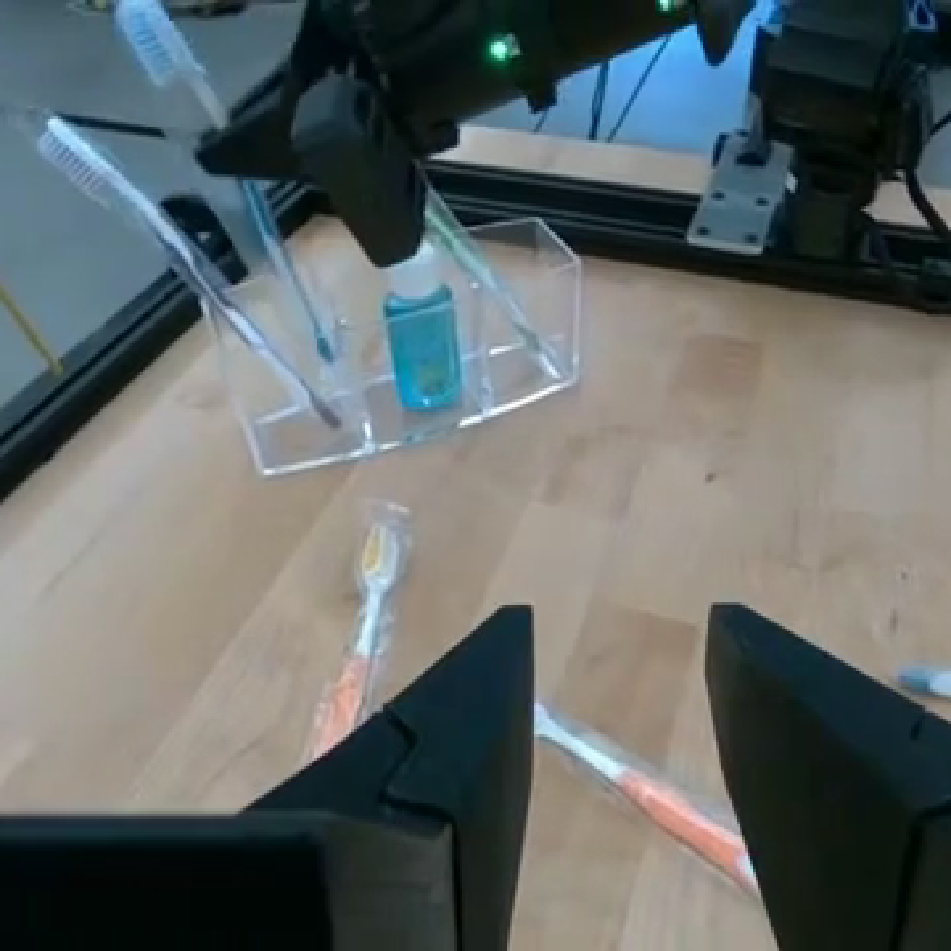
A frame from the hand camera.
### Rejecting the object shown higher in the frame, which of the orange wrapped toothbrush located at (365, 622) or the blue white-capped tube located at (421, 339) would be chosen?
The orange wrapped toothbrush

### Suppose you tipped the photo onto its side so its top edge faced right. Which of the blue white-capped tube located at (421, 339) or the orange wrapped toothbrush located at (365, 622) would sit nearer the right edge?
The blue white-capped tube

